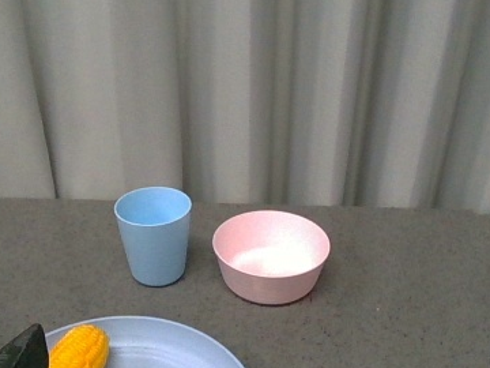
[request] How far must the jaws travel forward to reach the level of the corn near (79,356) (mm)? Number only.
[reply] 234
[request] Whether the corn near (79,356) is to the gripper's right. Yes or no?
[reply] No.
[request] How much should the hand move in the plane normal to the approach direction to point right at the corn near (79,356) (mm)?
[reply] 114 to the left, 235 down
